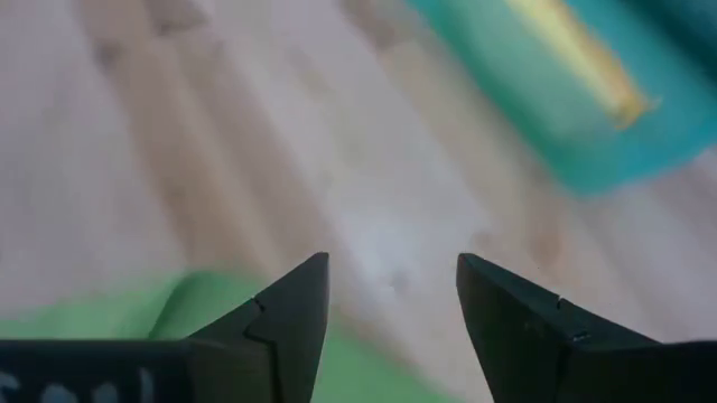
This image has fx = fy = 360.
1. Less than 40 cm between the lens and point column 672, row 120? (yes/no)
Yes.
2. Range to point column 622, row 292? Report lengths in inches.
8.6 in.
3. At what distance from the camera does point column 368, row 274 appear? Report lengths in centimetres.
The depth is 21.3 cm.
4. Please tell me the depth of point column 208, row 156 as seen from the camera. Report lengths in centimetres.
Roughly 23.3 cm.
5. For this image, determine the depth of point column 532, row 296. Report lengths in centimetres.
The depth is 7.4 cm.
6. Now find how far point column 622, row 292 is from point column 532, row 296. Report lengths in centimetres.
Best guess: 19.5 cm.
